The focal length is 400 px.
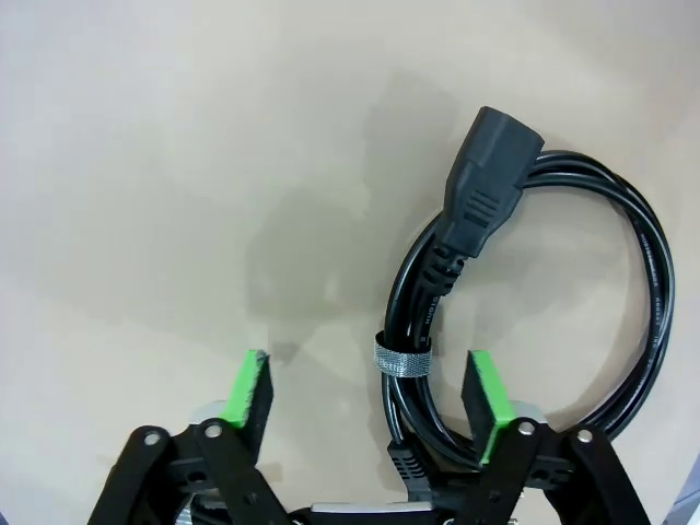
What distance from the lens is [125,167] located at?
0.463 ft

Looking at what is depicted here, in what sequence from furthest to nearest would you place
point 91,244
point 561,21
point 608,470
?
point 91,244, point 561,21, point 608,470

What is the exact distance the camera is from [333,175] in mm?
143

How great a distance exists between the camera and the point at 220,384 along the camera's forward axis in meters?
0.164

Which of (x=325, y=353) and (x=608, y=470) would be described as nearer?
(x=608, y=470)

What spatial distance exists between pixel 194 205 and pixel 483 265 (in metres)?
0.116

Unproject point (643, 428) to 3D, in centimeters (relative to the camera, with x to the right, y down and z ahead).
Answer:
(17.1, 9.2, 17.4)

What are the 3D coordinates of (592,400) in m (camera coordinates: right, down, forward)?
(0.121, 0.065, 0.167)

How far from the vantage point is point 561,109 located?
135 mm

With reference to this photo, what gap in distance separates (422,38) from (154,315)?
0.513ft

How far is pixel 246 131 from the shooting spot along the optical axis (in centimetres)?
13.9

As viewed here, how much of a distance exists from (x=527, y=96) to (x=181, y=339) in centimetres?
17.4

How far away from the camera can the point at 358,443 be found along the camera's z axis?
171mm

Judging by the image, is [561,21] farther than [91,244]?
No

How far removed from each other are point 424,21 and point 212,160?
97 millimetres

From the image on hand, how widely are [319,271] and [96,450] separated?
0.555 feet

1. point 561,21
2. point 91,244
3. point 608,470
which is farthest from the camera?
point 91,244

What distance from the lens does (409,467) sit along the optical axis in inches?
6.14

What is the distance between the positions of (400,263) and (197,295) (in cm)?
8.3

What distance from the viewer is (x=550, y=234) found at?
0.147m

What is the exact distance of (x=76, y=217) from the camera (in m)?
0.146

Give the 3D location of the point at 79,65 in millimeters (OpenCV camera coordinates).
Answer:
(-121, -91, 129)
